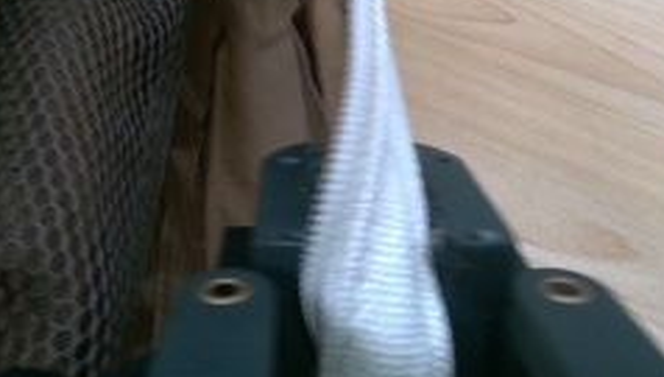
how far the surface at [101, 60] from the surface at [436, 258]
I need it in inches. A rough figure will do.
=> 3 inches.
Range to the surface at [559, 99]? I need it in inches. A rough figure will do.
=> 8 inches.
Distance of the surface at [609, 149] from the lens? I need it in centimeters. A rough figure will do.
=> 18 centimeters.
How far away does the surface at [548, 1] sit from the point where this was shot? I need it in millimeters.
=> 216 millimeters.
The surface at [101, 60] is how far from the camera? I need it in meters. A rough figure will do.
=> 0.12 meters.
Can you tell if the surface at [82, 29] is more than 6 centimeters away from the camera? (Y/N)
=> Y.
